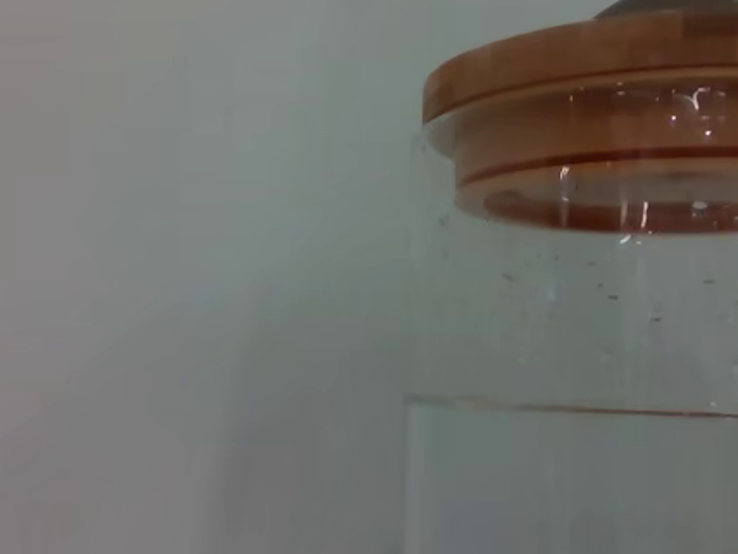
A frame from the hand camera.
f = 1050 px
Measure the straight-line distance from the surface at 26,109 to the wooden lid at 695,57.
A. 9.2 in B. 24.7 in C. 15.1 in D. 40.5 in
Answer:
A
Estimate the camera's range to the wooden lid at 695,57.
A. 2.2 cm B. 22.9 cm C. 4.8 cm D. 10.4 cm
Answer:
B
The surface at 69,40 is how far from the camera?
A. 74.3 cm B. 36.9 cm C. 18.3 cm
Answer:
B
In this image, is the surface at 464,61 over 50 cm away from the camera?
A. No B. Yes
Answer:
A
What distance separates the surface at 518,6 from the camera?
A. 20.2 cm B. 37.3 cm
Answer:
B
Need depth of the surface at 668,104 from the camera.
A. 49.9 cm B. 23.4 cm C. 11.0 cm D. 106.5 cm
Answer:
B
